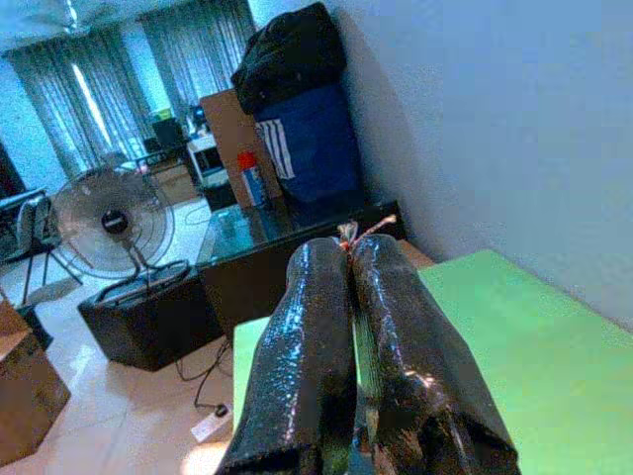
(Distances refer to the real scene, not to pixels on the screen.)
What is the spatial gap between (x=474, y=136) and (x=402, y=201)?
349mm

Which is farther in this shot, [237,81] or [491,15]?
[237,81]

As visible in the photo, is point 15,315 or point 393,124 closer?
point 393,124

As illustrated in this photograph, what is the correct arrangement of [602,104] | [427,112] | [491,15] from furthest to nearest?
[427,112]
[491,15]
[602,104]

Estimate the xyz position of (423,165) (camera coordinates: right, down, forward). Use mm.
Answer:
(205, -133, 768)

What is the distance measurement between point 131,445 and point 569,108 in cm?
127.8

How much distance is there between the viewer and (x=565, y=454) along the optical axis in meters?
0.324

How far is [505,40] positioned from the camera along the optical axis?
0.450 metres

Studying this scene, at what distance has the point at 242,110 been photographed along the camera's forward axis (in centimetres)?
110.9

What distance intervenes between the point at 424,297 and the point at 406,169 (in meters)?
0.807

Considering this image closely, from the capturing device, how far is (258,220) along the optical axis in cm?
106.0

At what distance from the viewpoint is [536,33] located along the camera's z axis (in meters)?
0.405

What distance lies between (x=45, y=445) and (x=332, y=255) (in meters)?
1.516

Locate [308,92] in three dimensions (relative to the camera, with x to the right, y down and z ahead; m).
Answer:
(-0.023, -0.362, 1.011)

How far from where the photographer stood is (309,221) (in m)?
0.953

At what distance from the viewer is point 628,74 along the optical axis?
326mm

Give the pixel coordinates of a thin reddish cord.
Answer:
(368, 231)

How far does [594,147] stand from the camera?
1.250 ft
